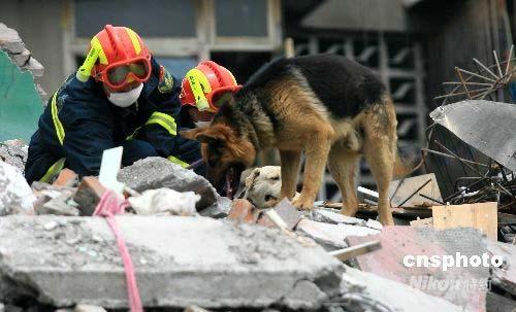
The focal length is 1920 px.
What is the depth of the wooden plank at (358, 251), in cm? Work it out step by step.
Edge pixels: (332, 255), (380, 243)
Actual size ≈ 24.0 cm
Size in pixels = sqrt((380 - 332)^2 + (255 - 243)^2) = 49 px
Depth = focal length * actual size / size in pixels = 1920 * 24.0 / 49 = 940.4 cm
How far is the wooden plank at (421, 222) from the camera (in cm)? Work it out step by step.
Edge pixels: (409, 223), (433, 222)
Actual size ≈ 16.5 cm
Size in pixels = sqrt((433 - 409)^2 + (223 - 222)^2) = 24 px
Depth = focal length * actual size / size in pixels = 1920 * 16.5 / 24 = 1320.0 cm
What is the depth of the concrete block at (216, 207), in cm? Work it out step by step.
Edge pixels: (205, 216), (229, 198)
Actual size ≈ 15.9 cm
Size in pixels = sqrt((229 - 205)^2 + (216 - 198)^2) = 30 px
Depth = focal length * actual size / size in pixels = 1920 * 15.9 / 30 = 1017.6 cm
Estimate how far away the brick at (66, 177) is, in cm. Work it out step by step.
Edge pixels: (54, 181), (77, 181)
Actual size ≈ 13.2 cm
Size in pixels = 77 - 54 = 23 px
Depth = focal length * actual size / size in pixels = 1920 * 13.2 / 23 = 1101.9 cm
